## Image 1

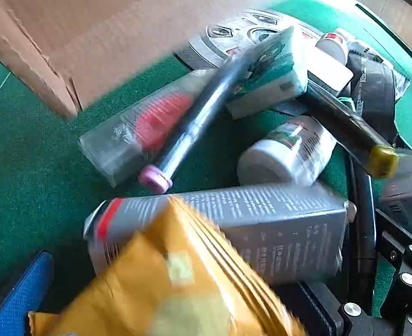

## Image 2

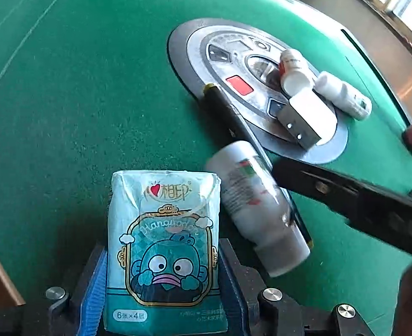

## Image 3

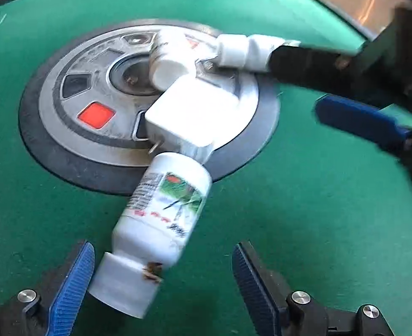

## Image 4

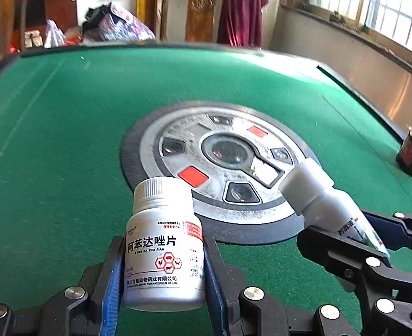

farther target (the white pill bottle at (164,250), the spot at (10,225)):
the spot at (10,225)
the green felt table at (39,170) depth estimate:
22.0 cm
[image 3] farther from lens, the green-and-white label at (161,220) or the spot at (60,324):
the green-and-white label at (161,220)
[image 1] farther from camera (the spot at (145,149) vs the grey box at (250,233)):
the spot at (145,149)
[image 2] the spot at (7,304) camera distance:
8.7 cm
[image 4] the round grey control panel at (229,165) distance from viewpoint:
26.8 cm
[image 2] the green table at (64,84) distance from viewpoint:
17.3 cm
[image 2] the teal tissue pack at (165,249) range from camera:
9.9 cm
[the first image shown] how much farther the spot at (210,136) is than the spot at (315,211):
7.1 cm
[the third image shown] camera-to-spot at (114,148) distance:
17.0 cm
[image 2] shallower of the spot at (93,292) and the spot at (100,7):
the spot at (93,292)
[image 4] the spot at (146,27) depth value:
180.1 cm
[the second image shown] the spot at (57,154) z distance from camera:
14.3 cm
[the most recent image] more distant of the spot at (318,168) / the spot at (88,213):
the spot at (88,213)
